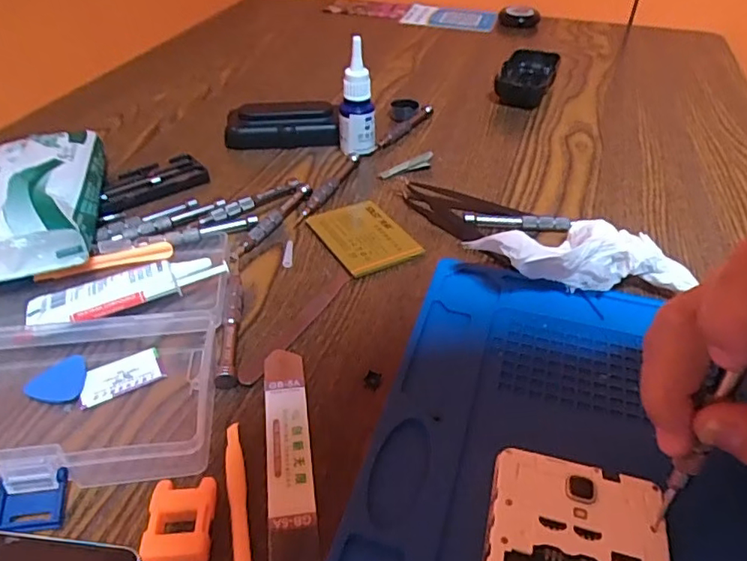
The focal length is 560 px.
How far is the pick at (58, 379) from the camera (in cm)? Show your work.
Edge pixels: (24, 394), (84, 358)
Actual size ≈ 3.6 cm
Size in the image = sqrt((84 - 24)^2 + (394 - 358)^2) = 70 px
Distance = focal length * actual size / size in the image = 560 * 3.6 / 70 = 28.8 cm
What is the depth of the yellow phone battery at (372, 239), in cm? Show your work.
Edge pixels: (306, 220), (424, 250)
Actual size ≈ 8.6 cm
Size in the image = sqrt((424 - 306)^2 + (250 - 220)^2) = 122 px
Distance = focal length * actual size / size in the image = 560 * 8.6 / 122 = 39.5 cm
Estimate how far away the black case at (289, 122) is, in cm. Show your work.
Edge pixels: (225, 127), (338, 123)
Actual size ≈ 10.3 cm
Size in the image = sqrt((338 - 225)^2 + (127 - 123)^2) = 113 px
Distance = focal length * actual size / size in the image = 560 * 10.3 / 113 = 51.0 cm
